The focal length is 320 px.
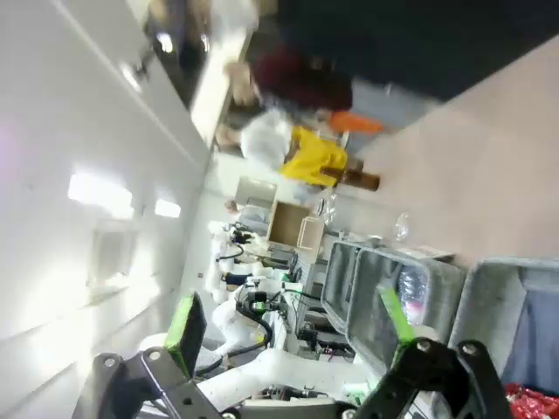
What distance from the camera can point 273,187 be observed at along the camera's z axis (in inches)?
205.93

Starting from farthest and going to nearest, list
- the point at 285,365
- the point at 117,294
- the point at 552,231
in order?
the point at 117,294 > the point at 285,365 > the point at 552,231

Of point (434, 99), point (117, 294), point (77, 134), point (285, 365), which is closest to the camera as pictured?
point (434, 99)

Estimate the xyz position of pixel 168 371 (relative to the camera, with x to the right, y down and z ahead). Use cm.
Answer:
(-3.4, 4.7, 8.4)

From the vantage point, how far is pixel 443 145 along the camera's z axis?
611 mm

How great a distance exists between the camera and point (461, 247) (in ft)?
1.592

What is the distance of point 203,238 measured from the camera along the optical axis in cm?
516.0

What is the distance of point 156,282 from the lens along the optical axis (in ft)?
13.537

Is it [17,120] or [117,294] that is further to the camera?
[117,294]

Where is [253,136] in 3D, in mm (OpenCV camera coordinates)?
(-203, -608, 2375)

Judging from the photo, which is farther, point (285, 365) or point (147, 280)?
point (147, 280)

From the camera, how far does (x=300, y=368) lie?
3.037 ft

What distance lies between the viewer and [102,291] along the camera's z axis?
2.891 metres

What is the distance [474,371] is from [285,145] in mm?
2379

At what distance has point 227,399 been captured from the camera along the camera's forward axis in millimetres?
845

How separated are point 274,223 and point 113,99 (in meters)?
1.884

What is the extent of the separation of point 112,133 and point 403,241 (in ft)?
9.193

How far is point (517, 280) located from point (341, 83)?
1819 mm

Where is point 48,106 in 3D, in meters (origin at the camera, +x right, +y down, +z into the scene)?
(-1.687, -0.792, 1.763)

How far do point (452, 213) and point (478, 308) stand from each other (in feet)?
0.823

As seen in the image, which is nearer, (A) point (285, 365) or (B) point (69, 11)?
(A) point (285, 365)

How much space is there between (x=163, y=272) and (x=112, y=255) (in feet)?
4.471

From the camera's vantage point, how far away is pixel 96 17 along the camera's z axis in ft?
6.199
